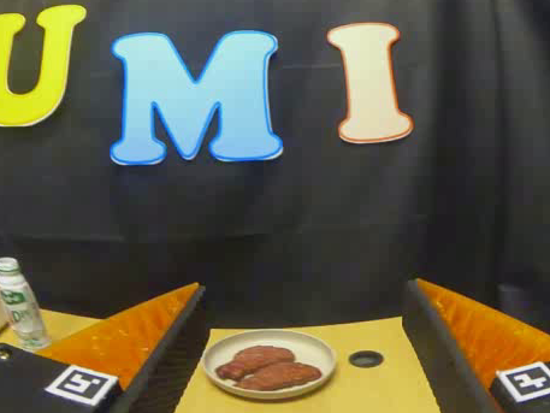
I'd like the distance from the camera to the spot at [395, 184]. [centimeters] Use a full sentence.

The spot at [395, 184] has a depth from the camera of 84.2 centimeters.

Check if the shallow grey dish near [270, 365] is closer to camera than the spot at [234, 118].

Yes

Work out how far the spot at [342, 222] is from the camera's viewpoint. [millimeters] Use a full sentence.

Measured from the camera, the spot at [342, 222] is 842 millimeters away.

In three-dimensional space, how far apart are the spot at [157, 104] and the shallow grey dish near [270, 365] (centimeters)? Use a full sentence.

A straight line from the spot at [157, 104] to the shallow grey dish near [270, 365] would be 60.3 centimeters long.

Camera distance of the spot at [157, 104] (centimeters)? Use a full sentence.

The depth of the spot at [157, 104] is 76.3 centimeters.

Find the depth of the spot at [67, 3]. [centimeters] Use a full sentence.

The spot at [67, 3] appears at a camera distance of 69.9 centimeters.

